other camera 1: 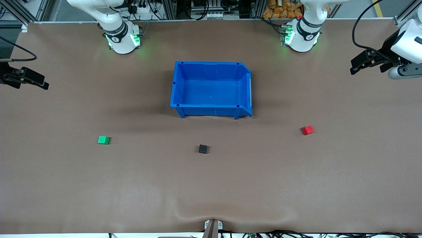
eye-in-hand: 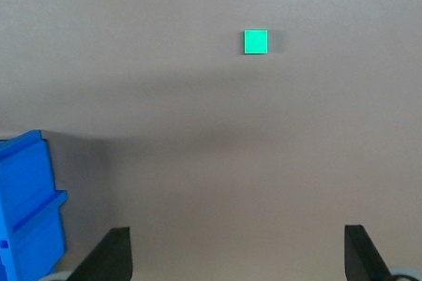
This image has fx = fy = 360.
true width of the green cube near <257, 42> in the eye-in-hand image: 1.4 inches
